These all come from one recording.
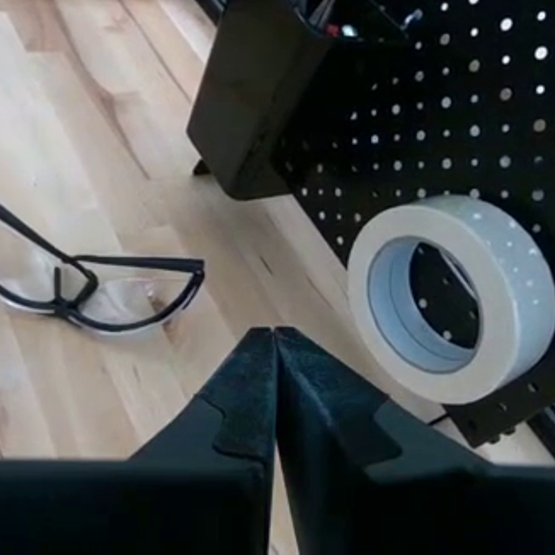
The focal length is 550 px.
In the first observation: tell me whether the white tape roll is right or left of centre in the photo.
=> right
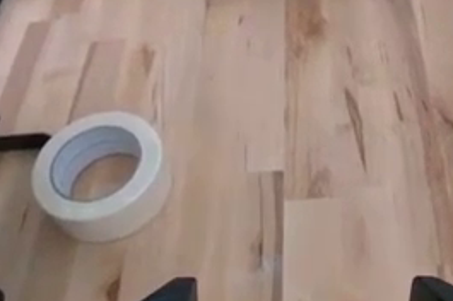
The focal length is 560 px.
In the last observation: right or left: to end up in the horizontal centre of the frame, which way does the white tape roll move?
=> right
